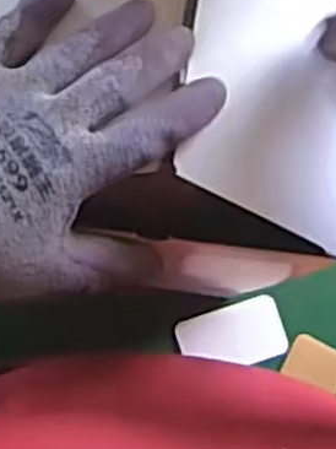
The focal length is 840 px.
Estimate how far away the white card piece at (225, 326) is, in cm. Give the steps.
Opposite edges: (179, 352), (281, 317)
Physical size ≈ 8.7 cm
Apparent size = √((281 − 179)² + (352 − 317)²) = 108 px
Distance from the camera = focal length × physical size ÷ apparent size = 840 × 8.7 ÷ 108 = 67.7 cm
